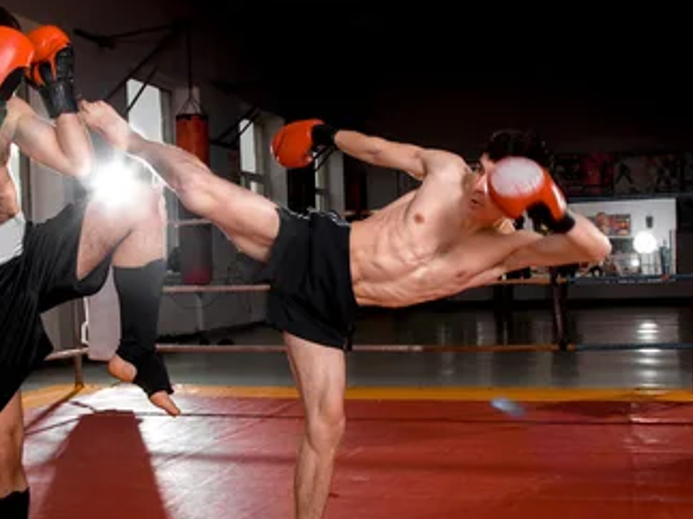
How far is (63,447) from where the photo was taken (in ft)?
11.3

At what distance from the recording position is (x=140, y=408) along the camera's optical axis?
14.1 ft

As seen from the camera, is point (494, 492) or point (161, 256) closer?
point (161, 256)

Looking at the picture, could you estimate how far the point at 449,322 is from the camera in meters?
10.3

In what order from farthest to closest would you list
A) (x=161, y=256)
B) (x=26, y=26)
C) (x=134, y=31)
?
(x=134, y=31) > (x=26, y=26) > (x=161, y=256)

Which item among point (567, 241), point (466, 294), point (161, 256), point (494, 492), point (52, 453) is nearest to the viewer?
point (567, 241)

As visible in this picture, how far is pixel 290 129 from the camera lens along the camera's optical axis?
225 centimetres

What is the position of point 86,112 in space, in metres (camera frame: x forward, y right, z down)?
(1.90, -0.60, -0.34)

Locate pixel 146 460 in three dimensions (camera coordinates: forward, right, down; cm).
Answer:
(319, -78, 79)

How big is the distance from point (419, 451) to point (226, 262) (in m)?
7.08

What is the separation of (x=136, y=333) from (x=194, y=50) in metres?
7.64

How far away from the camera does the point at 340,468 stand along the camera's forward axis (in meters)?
3.03

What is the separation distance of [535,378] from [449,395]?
4.18ft

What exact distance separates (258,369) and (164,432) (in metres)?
2.59

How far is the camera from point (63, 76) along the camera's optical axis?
176 cm

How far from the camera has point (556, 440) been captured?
135 inches

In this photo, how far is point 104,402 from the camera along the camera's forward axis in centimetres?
450

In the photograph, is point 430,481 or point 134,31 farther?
point 134,31

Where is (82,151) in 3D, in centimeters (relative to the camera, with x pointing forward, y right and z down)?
(183, -59, -24)

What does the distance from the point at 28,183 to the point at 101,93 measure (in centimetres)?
125

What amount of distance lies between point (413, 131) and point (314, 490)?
39.2ft

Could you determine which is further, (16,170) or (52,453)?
(16,170)

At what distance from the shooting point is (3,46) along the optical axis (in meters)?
1.57
